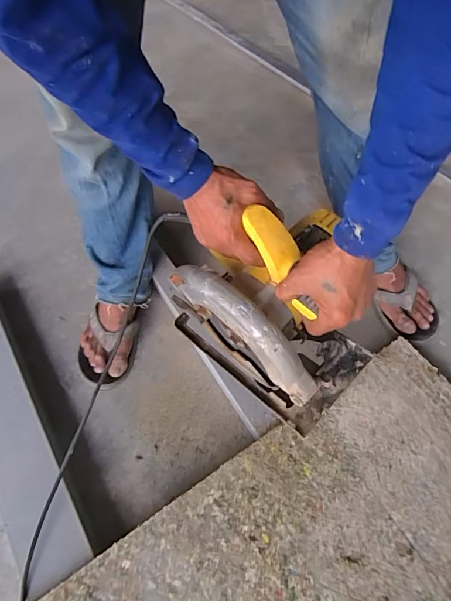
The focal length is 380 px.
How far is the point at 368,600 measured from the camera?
1.572 ft

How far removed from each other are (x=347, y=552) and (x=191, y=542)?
21.0cm

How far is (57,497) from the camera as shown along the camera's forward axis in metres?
0.563

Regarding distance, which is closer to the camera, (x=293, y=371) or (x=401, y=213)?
(x=401, y=213)

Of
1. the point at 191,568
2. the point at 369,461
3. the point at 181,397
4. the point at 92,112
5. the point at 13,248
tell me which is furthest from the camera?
the point at 13,248

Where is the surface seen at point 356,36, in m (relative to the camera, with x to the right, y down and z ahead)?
(0.149, -0.298, 0.438)

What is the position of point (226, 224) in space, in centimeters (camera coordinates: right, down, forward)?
(0.1, -8.5, 43.1)

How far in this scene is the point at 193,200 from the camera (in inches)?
17.20

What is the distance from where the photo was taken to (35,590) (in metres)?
0.509

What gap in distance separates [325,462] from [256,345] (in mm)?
261

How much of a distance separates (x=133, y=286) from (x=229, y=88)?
910 millimetres

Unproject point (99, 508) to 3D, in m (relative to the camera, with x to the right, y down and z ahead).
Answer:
(-0.199, 0.330, 0.609)

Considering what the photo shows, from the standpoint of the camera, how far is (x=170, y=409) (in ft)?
2.266

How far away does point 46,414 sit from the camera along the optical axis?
657mm

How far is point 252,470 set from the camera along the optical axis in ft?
1.866

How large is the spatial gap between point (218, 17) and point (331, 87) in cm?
121.0

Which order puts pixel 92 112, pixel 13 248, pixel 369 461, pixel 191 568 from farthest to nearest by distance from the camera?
pixel 13 248 > pixel 369 461 > pixel 191 568 > pixel 92 112

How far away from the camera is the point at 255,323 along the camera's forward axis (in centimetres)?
42.5

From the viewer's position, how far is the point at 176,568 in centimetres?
50.7

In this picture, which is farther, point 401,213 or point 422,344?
point 422,344

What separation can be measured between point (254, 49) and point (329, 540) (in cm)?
142.2

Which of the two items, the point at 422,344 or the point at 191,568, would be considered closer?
the point at 191,568

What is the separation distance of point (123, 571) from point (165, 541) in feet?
0.207
